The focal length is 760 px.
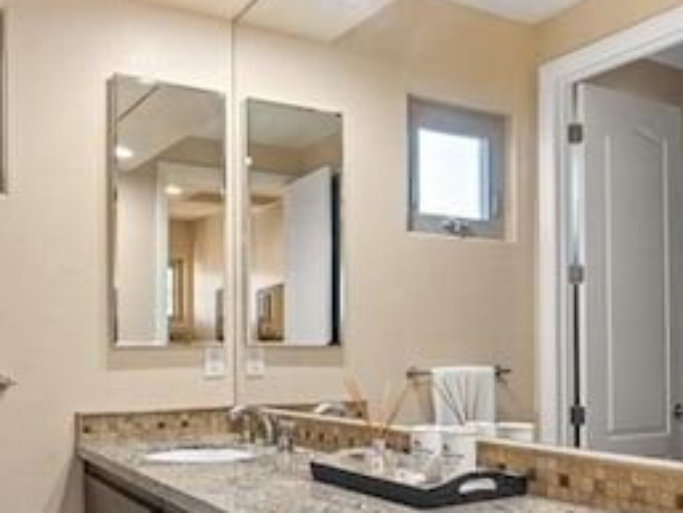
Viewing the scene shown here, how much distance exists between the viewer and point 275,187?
2501 mm

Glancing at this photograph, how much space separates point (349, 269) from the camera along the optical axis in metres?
2.11

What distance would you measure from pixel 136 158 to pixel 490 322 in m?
1.42

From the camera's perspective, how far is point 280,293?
2421mm

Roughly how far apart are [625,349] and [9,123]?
1906mm

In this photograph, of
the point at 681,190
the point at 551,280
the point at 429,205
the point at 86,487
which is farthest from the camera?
the point at 86,487

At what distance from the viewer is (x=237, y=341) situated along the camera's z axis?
102 inches

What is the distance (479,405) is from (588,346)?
335mm

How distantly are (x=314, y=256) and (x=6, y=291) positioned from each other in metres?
0.94

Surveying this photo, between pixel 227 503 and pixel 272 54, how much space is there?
1.66 m

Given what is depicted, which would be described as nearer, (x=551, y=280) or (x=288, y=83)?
(x=551, y=280)

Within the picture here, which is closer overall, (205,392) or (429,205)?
(429,205)

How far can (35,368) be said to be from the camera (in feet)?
7.59

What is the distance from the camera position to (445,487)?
1376 mm

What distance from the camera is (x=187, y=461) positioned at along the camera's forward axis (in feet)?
6.74

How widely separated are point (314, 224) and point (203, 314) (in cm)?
57

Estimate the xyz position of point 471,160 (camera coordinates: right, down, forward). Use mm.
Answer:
(288, -203, 1725)

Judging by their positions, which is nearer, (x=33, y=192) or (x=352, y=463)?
(x=352, y=463)

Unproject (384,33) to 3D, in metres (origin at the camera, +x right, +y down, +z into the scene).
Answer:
(0.11, -0.58, 2.10)

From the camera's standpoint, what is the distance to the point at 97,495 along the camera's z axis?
2176 mm

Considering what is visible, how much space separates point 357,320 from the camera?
6.79 feet

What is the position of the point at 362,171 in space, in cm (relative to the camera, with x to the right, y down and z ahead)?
(6, -22, 208)

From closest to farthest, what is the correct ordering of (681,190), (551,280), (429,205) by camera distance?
(681,190), (551,280), (429,205)
